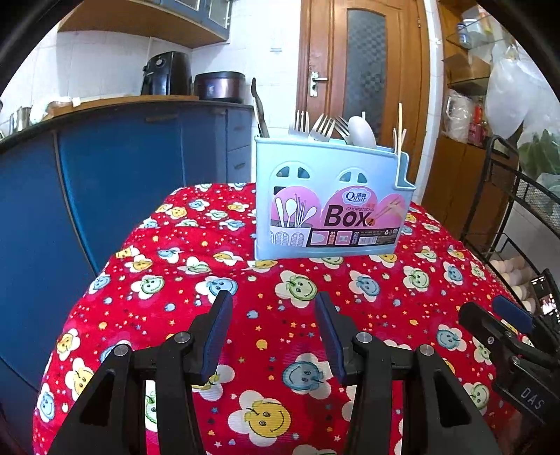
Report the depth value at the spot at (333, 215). 21.6 centimeters
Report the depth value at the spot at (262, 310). 18.5 centimeters
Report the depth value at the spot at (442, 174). 90.1 centimeters
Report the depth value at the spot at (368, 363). 6.0 centimeters
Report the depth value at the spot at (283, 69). 107.1 centimeters
